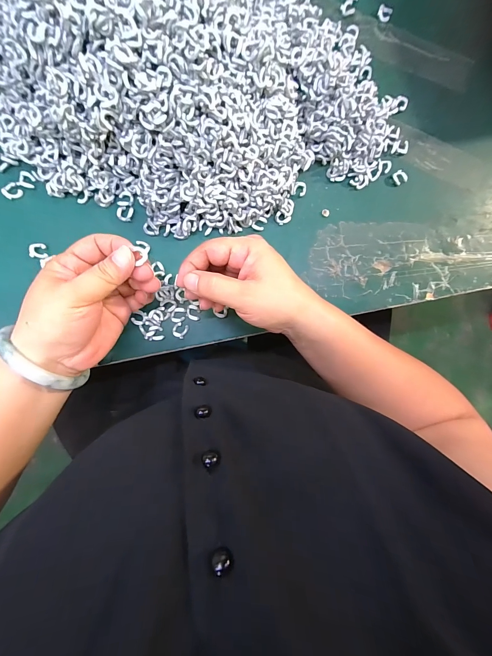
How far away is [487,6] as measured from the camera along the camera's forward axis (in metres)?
0.33

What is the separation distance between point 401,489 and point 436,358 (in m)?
1.17

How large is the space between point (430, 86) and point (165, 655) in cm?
52.6

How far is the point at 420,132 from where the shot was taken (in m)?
0.32

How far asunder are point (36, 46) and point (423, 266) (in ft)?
1.38

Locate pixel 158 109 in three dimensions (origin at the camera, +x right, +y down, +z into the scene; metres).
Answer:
(-0.074, -0.186, 0.235)

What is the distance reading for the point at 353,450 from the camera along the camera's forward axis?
17.8 cm

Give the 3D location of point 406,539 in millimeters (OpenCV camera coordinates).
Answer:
(81, 107, 140)

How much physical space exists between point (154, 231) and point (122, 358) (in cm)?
13.5

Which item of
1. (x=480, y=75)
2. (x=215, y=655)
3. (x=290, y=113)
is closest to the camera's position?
(x=215, y=655)

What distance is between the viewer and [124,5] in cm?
22.2

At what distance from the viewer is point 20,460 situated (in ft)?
0.71

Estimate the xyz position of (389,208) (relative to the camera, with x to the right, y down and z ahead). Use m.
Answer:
(0.164, -0.137, 0.318)

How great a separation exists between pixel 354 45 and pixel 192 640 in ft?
1.68

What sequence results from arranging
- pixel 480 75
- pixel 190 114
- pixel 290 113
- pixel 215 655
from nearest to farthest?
pixel 215 655 < pixel 190 114 < pixel 290 113 < pixel 480 75

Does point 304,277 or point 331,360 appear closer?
point 331,360

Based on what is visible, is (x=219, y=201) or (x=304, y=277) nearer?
(x=219, y=201)

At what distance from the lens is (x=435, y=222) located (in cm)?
32.3

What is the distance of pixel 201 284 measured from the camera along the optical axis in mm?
216

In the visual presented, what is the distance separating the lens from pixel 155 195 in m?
0.27

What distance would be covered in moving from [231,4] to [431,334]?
1.17m

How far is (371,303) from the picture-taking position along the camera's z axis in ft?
1.03

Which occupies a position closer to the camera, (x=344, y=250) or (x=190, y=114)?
(x=190, y=114)
